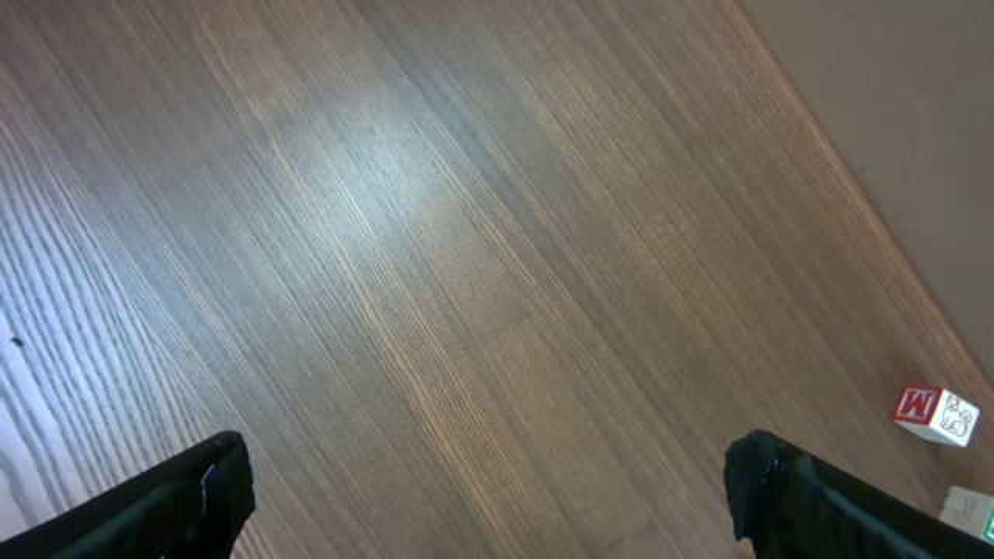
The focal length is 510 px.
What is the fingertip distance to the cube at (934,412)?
40.2 centimeters
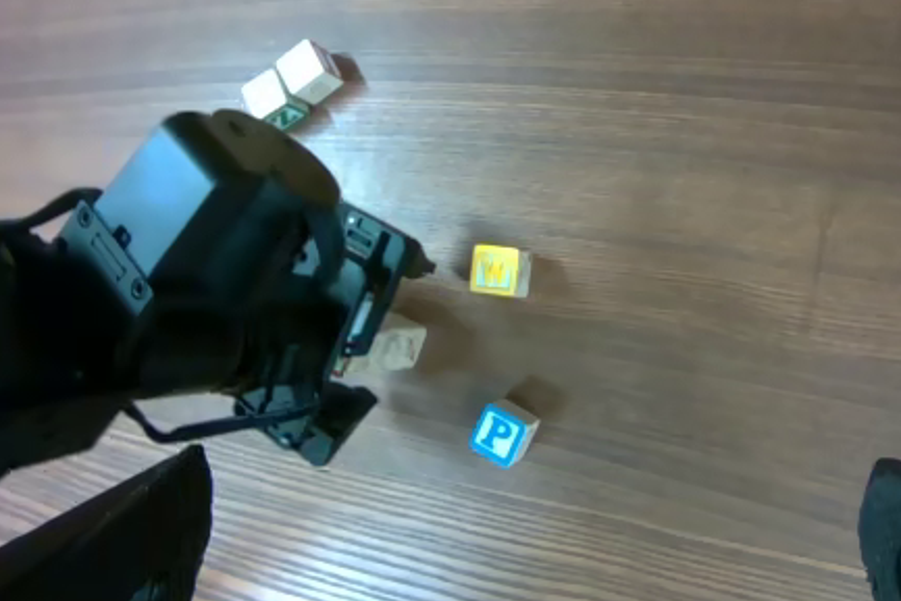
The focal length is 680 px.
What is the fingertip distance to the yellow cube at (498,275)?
33.0 centimeters
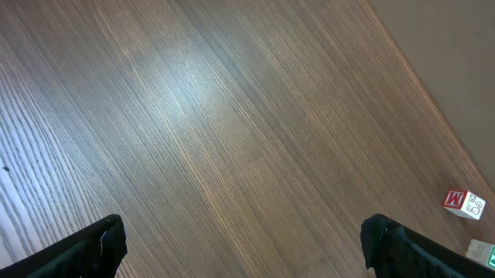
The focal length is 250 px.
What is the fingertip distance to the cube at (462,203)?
39.7 centimeters
